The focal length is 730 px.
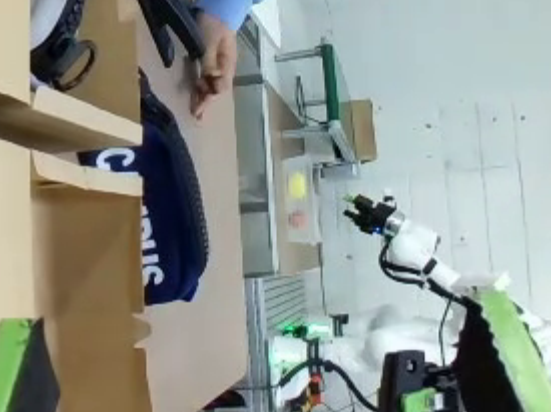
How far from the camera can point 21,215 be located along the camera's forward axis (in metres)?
0.383

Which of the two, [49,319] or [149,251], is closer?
[49,319]

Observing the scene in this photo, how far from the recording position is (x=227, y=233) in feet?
3.859

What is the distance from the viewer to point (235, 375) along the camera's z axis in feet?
3.871

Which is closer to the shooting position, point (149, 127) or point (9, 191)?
point (9, 191)

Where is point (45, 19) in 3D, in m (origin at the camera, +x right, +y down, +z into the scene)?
(-0.140, -0.113, 0.418)

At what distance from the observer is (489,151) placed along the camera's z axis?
3517 millimetres

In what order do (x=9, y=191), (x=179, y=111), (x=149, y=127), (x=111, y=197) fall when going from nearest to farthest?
1. (x=9, y=191)
2. (x=111, y=197)
3. (x=149, y=127)
4. (x=179, y=111)

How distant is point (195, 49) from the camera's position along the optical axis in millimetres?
969

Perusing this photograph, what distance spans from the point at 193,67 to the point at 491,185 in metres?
2.743

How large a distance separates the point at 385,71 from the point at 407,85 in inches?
5.29

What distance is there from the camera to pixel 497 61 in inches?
139.54

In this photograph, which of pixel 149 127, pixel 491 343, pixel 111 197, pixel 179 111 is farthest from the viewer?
pixel 179 111

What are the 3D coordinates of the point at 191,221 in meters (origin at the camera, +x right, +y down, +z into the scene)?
(-0.087, 0.016, 0.750)

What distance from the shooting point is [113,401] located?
56.8 cm

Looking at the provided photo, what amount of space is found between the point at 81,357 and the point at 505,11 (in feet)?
11.376

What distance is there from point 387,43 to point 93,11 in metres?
3.220

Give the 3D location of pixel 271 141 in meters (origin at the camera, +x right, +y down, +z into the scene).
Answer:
(-0.011, -0.187, 2.093)

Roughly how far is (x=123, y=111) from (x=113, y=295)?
0.151 meters

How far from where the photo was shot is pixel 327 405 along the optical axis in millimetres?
2577

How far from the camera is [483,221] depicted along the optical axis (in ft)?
11.455

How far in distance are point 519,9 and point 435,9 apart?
0.449 m
